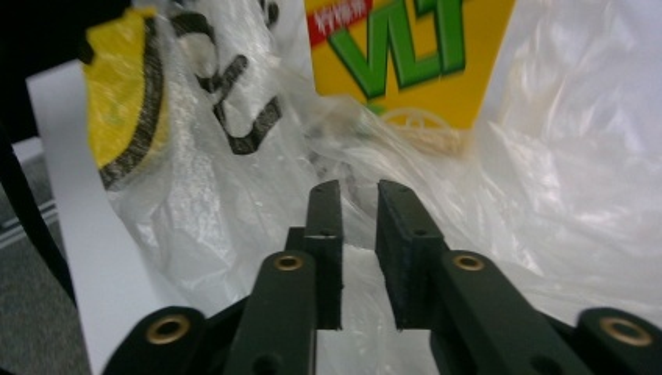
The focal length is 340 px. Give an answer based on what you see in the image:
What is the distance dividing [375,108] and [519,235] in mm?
70

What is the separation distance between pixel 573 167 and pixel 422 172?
0.072m

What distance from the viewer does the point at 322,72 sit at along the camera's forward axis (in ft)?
0.425

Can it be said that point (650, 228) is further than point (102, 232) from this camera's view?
No

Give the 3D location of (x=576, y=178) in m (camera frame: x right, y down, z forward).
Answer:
(0.106, -0.004, 0.145)

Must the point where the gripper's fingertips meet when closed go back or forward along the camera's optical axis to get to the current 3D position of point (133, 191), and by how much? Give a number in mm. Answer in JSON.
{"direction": "forward", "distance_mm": 40}

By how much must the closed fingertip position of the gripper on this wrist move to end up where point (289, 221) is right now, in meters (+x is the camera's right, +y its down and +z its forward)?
(-0.023, 0.003, 0.007)

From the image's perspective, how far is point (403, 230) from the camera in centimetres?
7.4

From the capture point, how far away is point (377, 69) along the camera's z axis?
122 mm

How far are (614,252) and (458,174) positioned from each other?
58mm

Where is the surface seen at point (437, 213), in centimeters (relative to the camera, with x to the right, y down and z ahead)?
(3.9, 0.9, 12.3)

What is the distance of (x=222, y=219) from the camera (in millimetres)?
120

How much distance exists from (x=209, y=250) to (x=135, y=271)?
4.9cm

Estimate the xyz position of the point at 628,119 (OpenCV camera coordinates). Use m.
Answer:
(0.140, -0.032, 0.157)

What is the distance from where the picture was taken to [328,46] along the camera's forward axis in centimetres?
12.0

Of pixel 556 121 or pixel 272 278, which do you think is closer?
pixel 272 278

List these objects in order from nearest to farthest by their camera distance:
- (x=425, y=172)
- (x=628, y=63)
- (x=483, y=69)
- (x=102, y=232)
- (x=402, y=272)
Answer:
(x=402, y=272) < (x=483, y=69) < (x=425, y=172) < (x=102, y=232) < (x=628, y=63)

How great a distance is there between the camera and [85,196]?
168 millimetres

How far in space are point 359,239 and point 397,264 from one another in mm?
34

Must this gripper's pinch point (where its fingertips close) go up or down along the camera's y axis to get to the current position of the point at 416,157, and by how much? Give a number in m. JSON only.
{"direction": "up", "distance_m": 0.021}

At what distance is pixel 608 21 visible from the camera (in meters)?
0.201

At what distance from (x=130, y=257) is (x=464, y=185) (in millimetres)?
143

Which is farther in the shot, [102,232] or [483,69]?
[102,232]

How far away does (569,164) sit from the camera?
0.149 m

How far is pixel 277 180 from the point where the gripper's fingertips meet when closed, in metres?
0.038

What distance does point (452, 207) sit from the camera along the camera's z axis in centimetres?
12.5

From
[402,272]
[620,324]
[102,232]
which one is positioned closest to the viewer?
[620,324]
